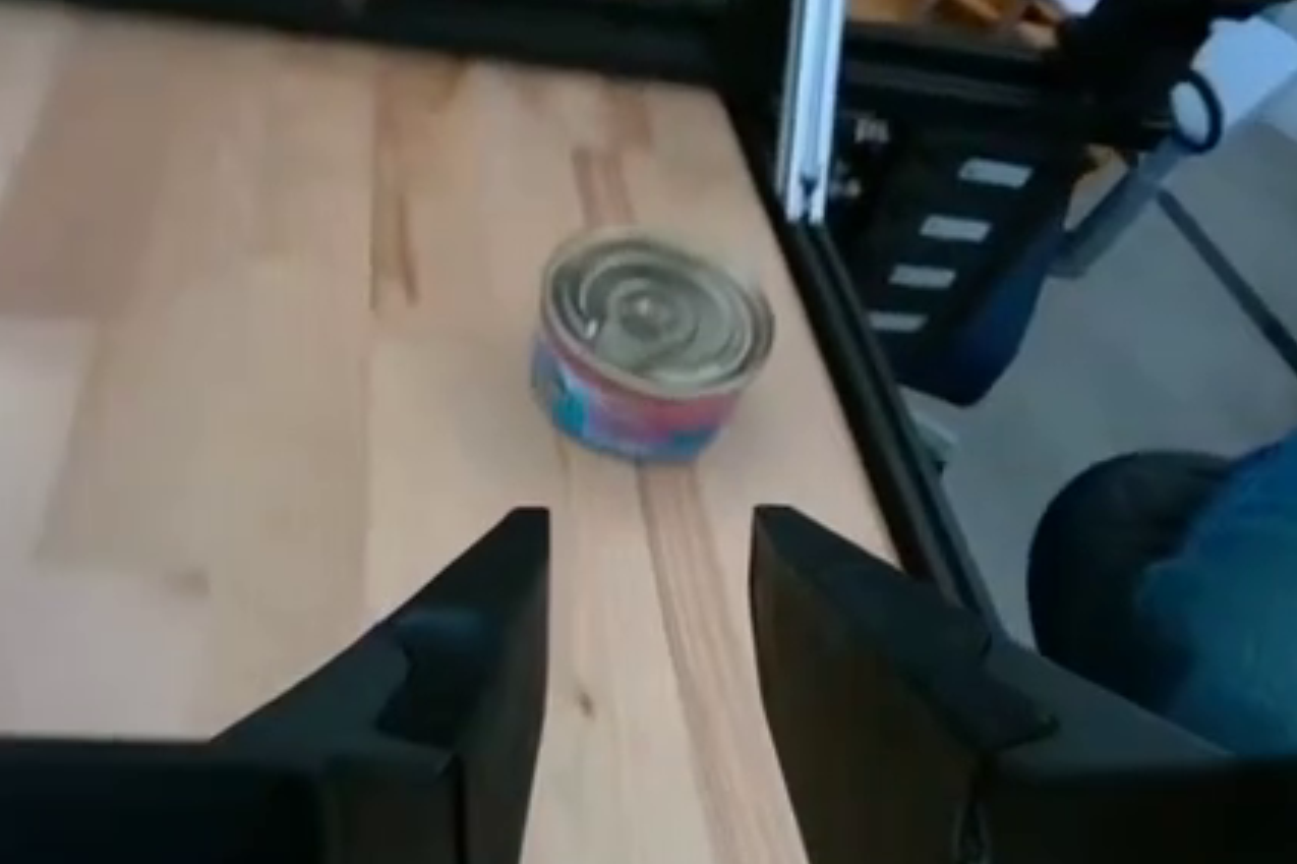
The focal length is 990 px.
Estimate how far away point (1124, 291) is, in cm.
179.5
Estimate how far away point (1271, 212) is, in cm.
213.0
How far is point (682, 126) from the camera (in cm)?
51.3
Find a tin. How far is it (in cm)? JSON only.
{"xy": [657, 328], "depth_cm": 34.4}
